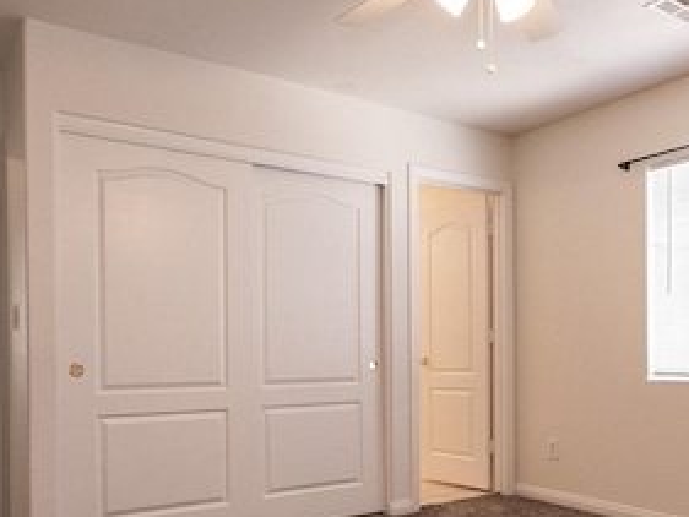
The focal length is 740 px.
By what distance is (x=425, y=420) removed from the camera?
5768 millimetres

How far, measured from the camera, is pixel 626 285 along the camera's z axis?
4285 mm

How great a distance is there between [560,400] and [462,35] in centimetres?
237

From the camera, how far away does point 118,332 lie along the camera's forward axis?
3747mm

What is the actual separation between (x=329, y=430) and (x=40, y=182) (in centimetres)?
198

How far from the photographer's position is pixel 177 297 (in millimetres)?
3927

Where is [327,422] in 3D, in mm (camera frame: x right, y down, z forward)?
(-92, 979, 4308)

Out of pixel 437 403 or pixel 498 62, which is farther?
pixel 437 403

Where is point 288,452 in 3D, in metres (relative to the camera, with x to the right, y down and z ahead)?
(-0.31, 1.11, 4.17)

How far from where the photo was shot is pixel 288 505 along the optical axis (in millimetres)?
4116

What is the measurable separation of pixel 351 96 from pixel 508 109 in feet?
3.23

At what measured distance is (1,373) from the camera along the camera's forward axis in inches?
163

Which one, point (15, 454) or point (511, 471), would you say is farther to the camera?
point (511, 471)

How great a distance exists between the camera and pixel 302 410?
13.9 ft

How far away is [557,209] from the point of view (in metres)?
4.84

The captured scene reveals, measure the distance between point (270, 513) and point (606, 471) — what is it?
2031 mm

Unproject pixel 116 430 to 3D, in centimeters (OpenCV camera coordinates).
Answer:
(-110, 86, 368)

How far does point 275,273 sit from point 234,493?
1.24 m

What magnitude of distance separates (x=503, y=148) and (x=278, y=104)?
68.4 inches

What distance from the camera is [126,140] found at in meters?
3.88
